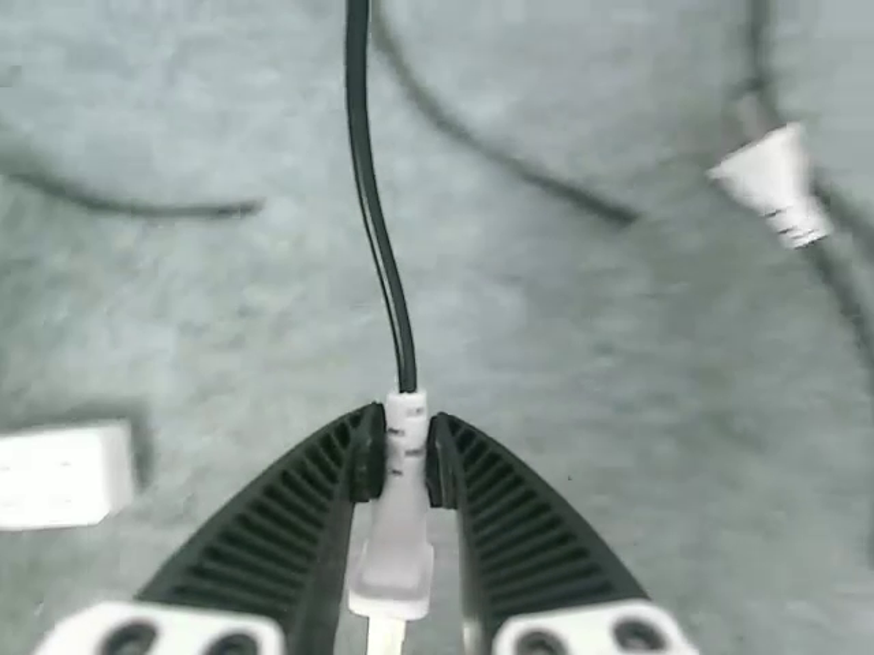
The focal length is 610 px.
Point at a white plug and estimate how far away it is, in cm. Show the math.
Location: (68, 476)
Endpoints: (61, 425), (69, 526)
Apparent size = √((69 − 61)² + (526 − 425)²) = 101 px
True size ≈ 3.4 cm
Distance = focal length × true size ÷ apparent size = 610 × 3.4 ÷ 101 = 20.5 cm
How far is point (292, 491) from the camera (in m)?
0.103
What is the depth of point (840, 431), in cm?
21.9
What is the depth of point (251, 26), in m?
0.218
